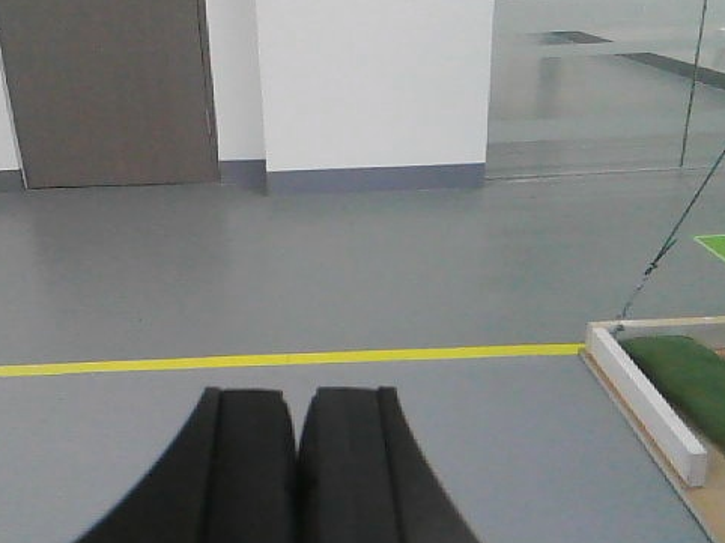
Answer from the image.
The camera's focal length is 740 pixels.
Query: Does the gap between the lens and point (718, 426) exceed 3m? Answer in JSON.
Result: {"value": false}
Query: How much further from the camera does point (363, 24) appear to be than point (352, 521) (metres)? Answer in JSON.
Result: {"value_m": 2.92}
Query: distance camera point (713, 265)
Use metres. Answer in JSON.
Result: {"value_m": 2.49}
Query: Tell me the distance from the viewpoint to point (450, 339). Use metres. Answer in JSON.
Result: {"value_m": 2.03}
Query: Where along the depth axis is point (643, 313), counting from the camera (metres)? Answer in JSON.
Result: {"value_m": 2.20}
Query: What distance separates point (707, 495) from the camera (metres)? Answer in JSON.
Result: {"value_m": 1.45}
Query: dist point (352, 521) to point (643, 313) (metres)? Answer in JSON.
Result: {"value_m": 2.25}
